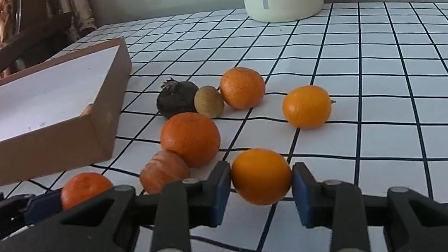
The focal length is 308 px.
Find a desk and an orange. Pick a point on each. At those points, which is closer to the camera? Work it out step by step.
Desk: at (434, 104), depth ≈ 23.3 cm
Orange: at (260, 175), depth ≈ 12.5 cm
Comparison: 12.5 < 23.3
Answer: orange
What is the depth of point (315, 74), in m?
0.311
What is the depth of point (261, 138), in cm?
23.5
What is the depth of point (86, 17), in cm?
71.7
